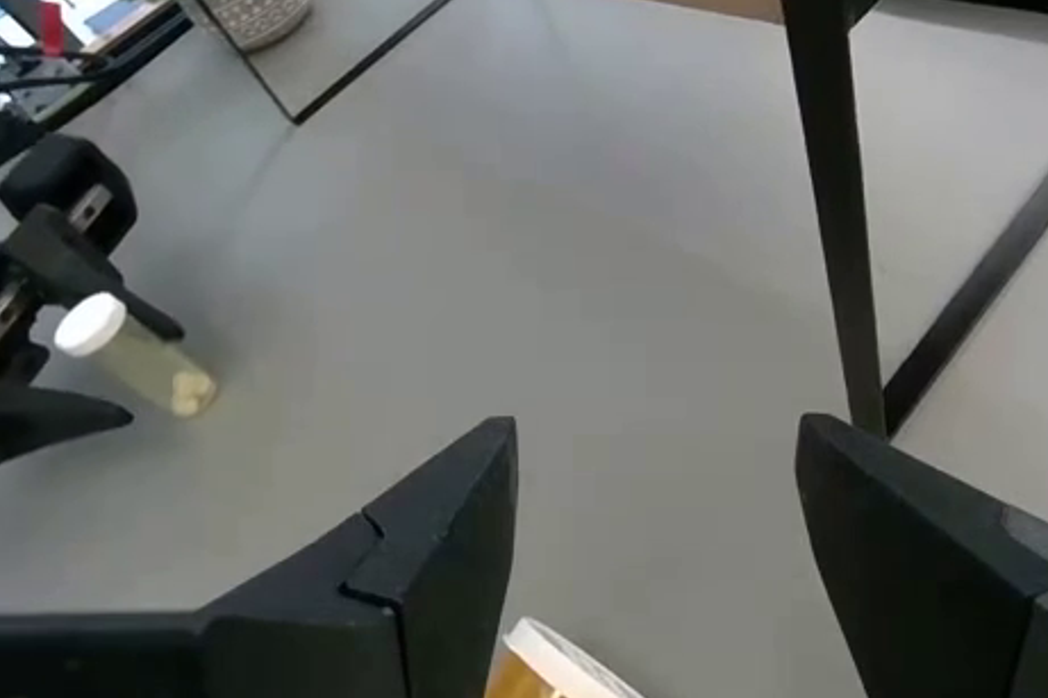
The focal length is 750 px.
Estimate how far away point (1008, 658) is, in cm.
6.5
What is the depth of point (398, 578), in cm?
6.2
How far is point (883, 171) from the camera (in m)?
0.285
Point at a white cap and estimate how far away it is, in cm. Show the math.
Pixel: (92, 323)
Opposite edges: (65, 350), (116, 299)
Span in pixels = √((116 − 65)² + (350 − 299)²) = 72 px
Physical span ≈ 2.7 cm
Depth = focal length × physical span ÷ span in pixels = 750 × 2.7 ÷ 72 = 28.1 cm
